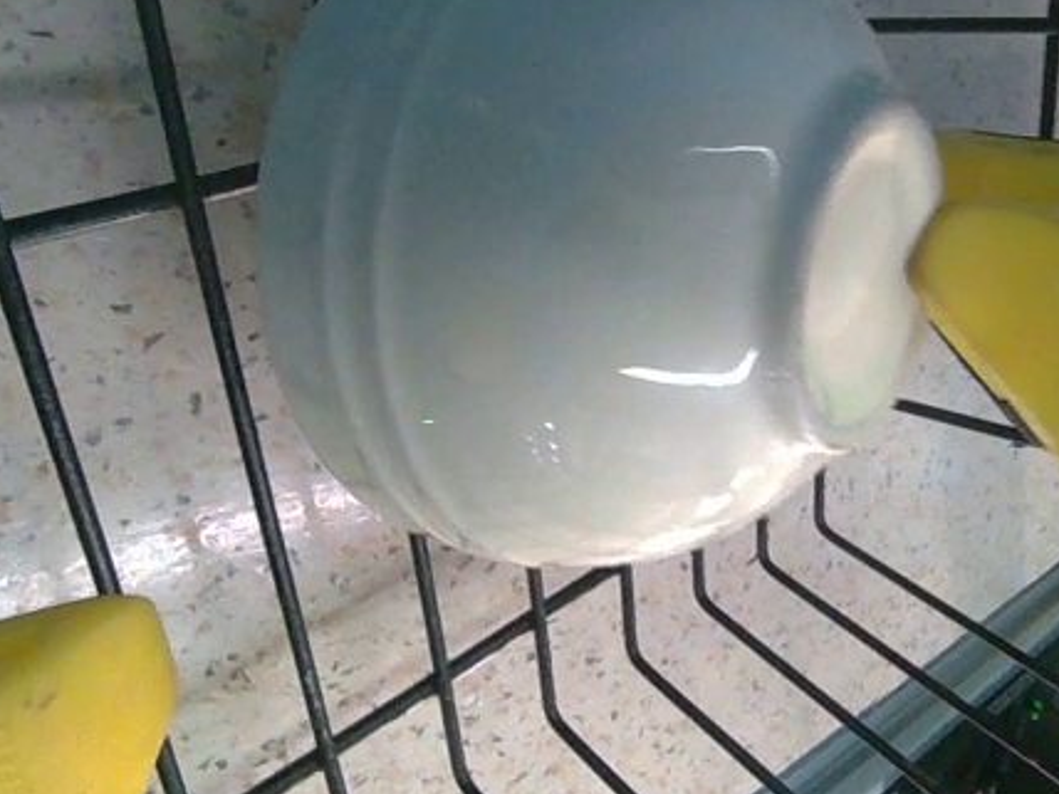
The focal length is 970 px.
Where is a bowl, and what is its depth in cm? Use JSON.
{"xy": [600, 174], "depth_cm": 11.3}
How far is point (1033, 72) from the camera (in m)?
0.368
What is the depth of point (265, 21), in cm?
16.3
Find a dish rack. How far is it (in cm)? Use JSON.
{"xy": [837, 792], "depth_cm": 38.6}
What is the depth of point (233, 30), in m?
0.160
